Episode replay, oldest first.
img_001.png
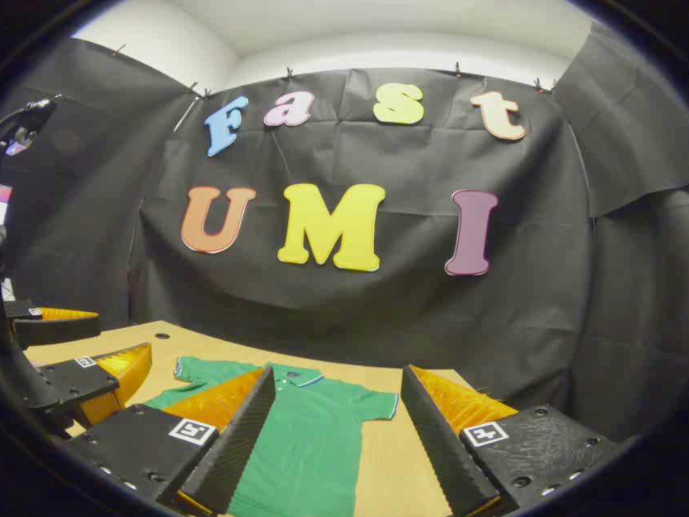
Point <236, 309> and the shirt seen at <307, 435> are 63.0 cm apart.
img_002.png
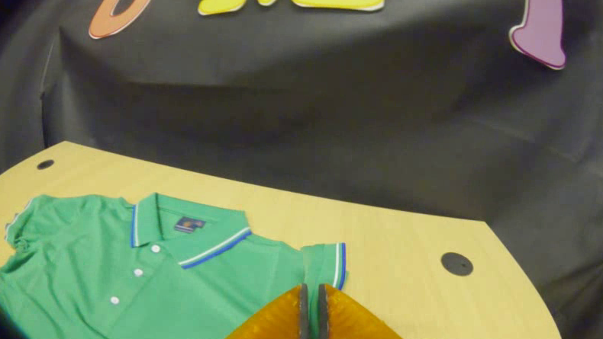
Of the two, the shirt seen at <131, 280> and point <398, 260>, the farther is point <398, 260>.
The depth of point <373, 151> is 40.0 cm.
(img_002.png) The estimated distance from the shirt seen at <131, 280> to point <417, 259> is 34.9 cm.
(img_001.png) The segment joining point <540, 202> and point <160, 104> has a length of 183.0 cm.
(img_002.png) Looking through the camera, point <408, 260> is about 28.2 cm away.
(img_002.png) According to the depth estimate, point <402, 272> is 25.8 cm from the camera.
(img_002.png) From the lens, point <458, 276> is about 24.7 cm away.
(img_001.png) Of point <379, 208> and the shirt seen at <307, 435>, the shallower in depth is the shirt seen at <307, 435>.
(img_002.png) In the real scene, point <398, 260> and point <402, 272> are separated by 2.5 cm, point to point.
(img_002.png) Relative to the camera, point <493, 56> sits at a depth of 26.0 cm.
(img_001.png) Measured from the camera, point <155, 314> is 90.0 cm away.
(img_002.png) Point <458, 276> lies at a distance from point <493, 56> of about 38.8 cm.
